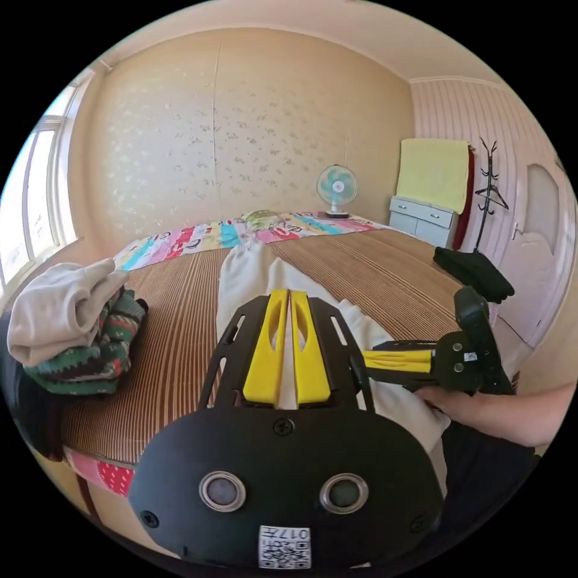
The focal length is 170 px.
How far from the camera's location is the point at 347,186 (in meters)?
1.294

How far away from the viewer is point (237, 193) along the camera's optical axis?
136.6cm

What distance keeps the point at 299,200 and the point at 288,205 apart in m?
0.133

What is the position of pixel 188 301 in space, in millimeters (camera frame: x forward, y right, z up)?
(444, -295, -18)

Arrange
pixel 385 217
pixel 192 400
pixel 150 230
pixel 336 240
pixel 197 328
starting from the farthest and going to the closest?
pixel 385 217 > pixel 150 230 > pixel 336 240 > pixel 197 328 > pixel 192 400

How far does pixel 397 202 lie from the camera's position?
1.749 meters

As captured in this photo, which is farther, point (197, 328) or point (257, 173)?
point (257, 173)

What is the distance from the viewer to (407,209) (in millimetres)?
1666

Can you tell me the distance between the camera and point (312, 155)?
134.0 centimetres

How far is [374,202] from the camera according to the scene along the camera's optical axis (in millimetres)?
1806

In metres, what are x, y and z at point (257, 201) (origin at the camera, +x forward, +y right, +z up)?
(1.464, -0.305, 0.890)

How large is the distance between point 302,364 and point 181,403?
0.268 m

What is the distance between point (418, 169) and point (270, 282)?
240.7 cm

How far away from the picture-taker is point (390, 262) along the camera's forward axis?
65.1cm

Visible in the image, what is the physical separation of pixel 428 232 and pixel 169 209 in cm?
274.6

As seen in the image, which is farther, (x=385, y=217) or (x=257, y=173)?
(x=385, y=217)

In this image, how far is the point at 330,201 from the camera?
4.740 ft

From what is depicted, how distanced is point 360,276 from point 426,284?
26.4cm

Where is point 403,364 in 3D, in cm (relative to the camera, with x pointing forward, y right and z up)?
(18.1, 14.6, -9.0)

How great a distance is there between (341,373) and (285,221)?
1.393 m

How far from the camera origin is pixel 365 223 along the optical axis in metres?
1.271

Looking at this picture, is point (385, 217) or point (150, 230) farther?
point (385, 217)

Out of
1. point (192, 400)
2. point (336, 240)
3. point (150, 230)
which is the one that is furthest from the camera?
point (150, 230)
